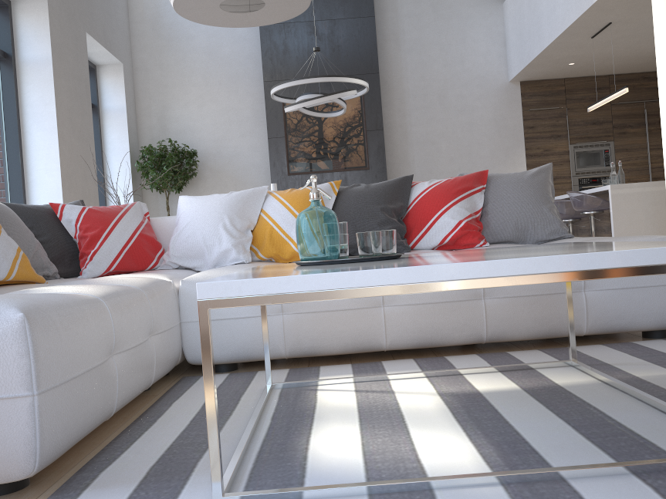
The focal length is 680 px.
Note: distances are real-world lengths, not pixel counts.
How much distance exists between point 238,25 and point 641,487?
2.38 meters

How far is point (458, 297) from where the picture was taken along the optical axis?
9.11 ft

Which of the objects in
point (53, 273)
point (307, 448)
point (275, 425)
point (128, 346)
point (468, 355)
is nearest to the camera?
point (307, 448)

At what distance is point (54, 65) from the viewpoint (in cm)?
644

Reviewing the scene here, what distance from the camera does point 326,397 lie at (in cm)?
219

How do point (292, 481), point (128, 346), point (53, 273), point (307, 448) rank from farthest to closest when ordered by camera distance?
point (53, 273) → point (128, 346) → point (307, 448) → point (292, 481)

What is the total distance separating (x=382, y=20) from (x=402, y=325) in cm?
721

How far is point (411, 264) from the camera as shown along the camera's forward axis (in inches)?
55.0

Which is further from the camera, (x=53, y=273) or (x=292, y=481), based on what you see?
(x=53, y=273)

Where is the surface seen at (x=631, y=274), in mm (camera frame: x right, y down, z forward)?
(577, 49, 1319)

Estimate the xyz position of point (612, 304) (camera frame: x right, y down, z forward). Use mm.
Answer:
(1136, 223, 2776)

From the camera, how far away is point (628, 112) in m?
9.15

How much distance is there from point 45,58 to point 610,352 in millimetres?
5765

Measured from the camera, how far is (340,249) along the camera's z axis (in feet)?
6.84

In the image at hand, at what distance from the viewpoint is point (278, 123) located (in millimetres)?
8830

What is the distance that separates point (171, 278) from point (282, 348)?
549 millimetres

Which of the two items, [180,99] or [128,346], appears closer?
[128,346]

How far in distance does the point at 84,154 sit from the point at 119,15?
258 centimetres

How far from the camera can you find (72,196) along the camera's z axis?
666 centimetres

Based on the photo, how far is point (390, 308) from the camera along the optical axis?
2785 millimetres

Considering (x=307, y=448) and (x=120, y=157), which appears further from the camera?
(x=120, y=157)

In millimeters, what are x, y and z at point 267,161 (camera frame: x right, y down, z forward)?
(-877, -1176, 9149)

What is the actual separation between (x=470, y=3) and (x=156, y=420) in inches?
330
